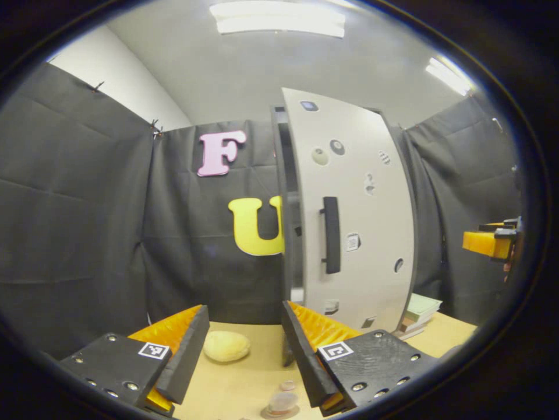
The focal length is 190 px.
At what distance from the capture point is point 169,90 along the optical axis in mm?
1640

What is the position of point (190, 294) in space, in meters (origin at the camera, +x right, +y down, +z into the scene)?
(-0.477, 0.543, 0.857)

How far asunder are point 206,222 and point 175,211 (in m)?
0.204

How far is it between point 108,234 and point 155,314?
0.627 metres

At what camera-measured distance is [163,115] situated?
5.399ft

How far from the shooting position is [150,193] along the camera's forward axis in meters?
0.931

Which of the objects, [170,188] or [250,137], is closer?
[170,188]

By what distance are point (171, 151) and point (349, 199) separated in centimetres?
115.1

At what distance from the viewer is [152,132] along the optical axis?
1.041m

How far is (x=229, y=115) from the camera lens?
2479mm

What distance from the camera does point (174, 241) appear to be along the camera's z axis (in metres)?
0.895

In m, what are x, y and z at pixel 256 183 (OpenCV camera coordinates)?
(-0.127, -0.170, 1.034)

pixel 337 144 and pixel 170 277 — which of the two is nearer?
pixel 337 144

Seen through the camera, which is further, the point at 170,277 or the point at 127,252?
the point at 170,277

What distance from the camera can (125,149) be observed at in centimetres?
75.7

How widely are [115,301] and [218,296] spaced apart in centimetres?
56.7

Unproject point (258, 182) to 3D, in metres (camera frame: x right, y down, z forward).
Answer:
(-0.114, -0.174, 1.036)

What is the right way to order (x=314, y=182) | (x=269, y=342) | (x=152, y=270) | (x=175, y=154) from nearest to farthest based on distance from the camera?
(x=314, y=182) → (x=269, y=342) → (x=152, y=270) → (x=175, y=154)

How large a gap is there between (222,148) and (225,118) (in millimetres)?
1952

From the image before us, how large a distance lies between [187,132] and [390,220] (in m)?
1.304

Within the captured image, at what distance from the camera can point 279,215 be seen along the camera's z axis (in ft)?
3.205

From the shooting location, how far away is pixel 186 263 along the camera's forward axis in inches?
34.87

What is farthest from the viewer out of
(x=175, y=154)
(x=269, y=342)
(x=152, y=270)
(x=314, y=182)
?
(x=175, y=154)
